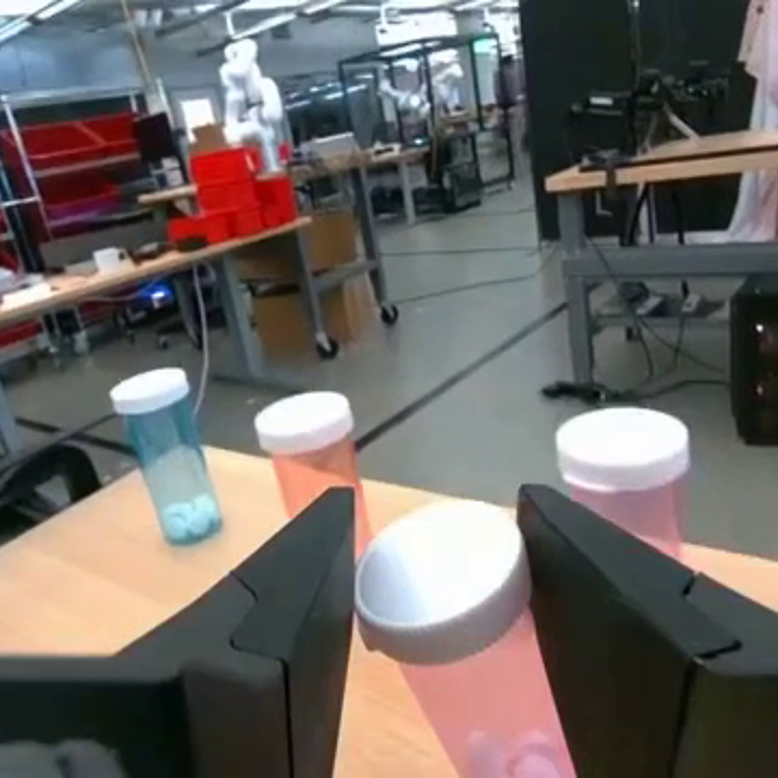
To bring the blue bottle @ column 154, row 407 toward the white cap @ column 441, row 586, should the gripper drag it leftward in the image?
Answer:
no
With y measured upward from the image's bottom edge, is the y of the white cap @ column 441, row 586 greater than the y of the pink medicine bottle @ column 303, row 424?
Answer:
no
Suppose the blue bottle @ column 154, row 407 slid a tiny bit right within the picture. Would its on-screen distance from the white cap @ column 441, row 586 grow?
Answer:
no
Using the usual image convention with the origin at the top-left corner, which has a smaller row index: the white cap @ column 441, row 586 or the blue bottle @ column 154, row 407?
Answer:
the blue bottle
Flicking between left and right images of a stereo camera here, which would appear to jump less: the white cap @ column 441, row 586 or the pink medicine bottle @ column 303, row 424?
Answer:
the pink medicine bottle
Assuming identical actual sizes, which would cover more pixels: the blue bottle @ column 154, row 407 or the white cap @ column 441, row 586?
Answer:
the white cap
